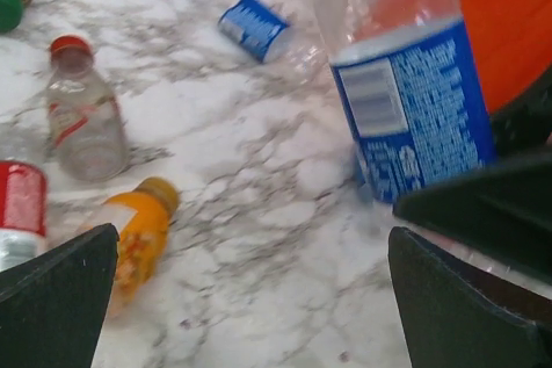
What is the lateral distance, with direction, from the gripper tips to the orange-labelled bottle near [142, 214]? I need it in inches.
left 3.7
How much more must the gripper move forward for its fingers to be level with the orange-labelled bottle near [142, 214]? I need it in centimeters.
12.2
